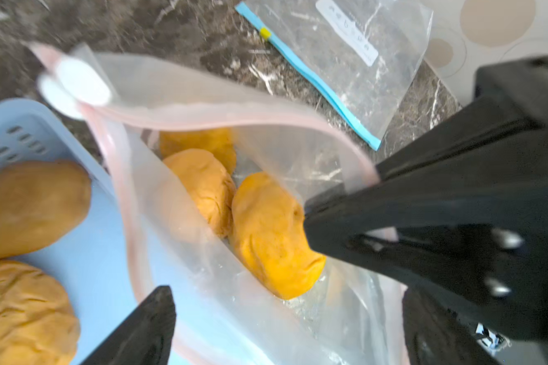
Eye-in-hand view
Question: In this gripper-camera shot, is the bag at 338,9 positioned within 59cm of the fingertips, measured point to point?
Options: Yes | No
Answer: Yes

Question: quick depth q: does the bag at 338,9 need to go farther from the cam or closer to the cam to get to the wrinkled potato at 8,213?
Options: closer | farther
Answer: closer

Question: which direction does the bag at 338,9 need to be dragged to reach the wrinkled potato, right or left?
Options: right | left
Answer: left

Question: Which direction in the image, down or up, should the wrinkled potato be moved toward the bag at 338,9?
Options: up | down
Answer: up

